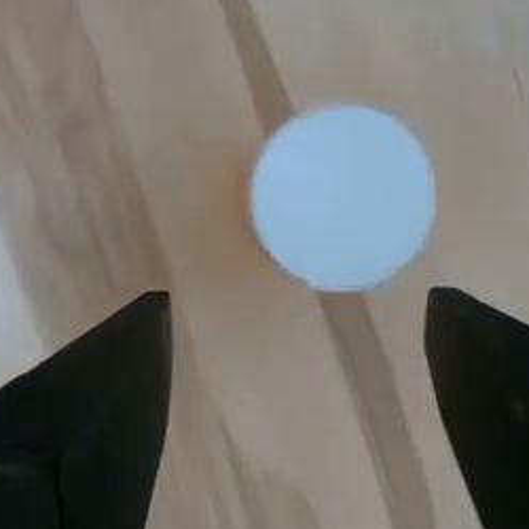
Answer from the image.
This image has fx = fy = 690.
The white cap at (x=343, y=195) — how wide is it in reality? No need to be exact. Roughly 5 cm.
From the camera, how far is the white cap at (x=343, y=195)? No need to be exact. Roughly 17 cm.
